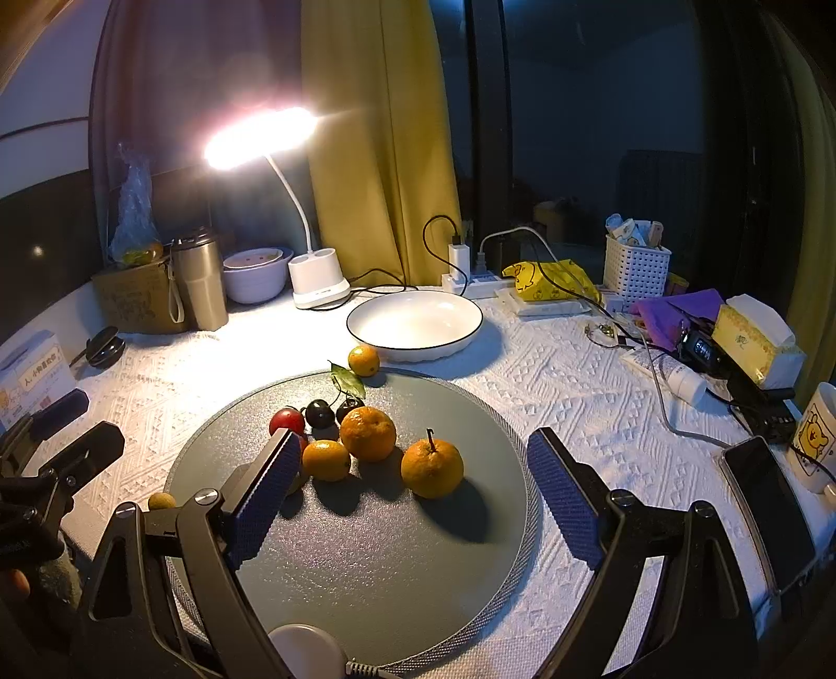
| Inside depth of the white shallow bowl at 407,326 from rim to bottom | 1.0 inches |
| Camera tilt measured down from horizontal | 29 deg |
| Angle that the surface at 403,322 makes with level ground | 4 deg |
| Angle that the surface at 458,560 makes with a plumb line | 90 deg |
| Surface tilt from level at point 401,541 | 1 deg |
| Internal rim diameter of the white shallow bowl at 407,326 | 6.7 inches |
